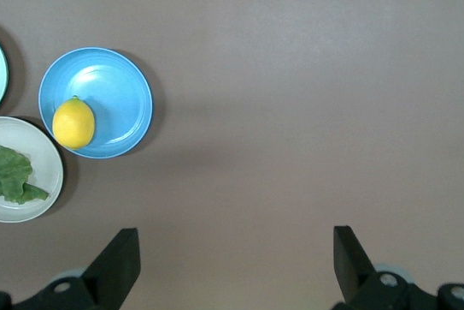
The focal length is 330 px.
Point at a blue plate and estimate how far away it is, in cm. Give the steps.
Pixel: (100, 75)
Edge pixels: (52, 64), (140, 140)
Apparent size = sqrt((140 - 52)^2 + (140 - 64)^2) = 116 px
Physical size ≈ 20.1 cm
Distance = focal length * physical size / apparent size = 330 * 20.1 / 116 = 57.2 cm
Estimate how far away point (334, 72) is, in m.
0.614
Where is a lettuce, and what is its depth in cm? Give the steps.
Pixel: (7, 169)
Edge pixels: (16, 152), (16, 202)
Apparent size = 202 - 152 = 50 px
Physical size ≈ 9.5 cm
Distance = focal length * physical size / apparent size = 330 * 9.5 / 50 = 62.7 cm
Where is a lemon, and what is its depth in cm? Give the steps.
Pixel: (73, 122)
Edge pixels: (58, 109), (90, 141)
Apparent size = sqrt((90 - 58)^2 + (141 - 109)^2) = 45 px
Physical size ≈ 7.4 cm
Distance = focal length * physical size / apparent size = 330 * 7.4 / 45 = 54.3 cm
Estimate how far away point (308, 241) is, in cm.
66.0
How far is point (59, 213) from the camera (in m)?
0.641
